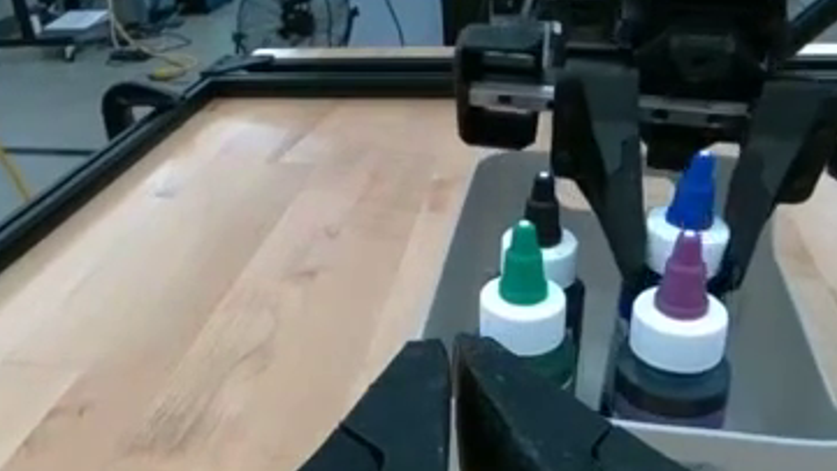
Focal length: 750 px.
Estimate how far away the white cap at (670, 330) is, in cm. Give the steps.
Actual span ≈ 2.7 cm
Edge pixels: (632, 326), (724, 338)
Span in the image = sqrt((724 - 632)^2 + (338 - 326)^2) = 93 px
Depth = focal length * actual span / span in the image = 750 * 2.7 / 93 = 21.8 cm
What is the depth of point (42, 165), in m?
2.676
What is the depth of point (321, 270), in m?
0.457
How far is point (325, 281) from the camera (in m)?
0.447
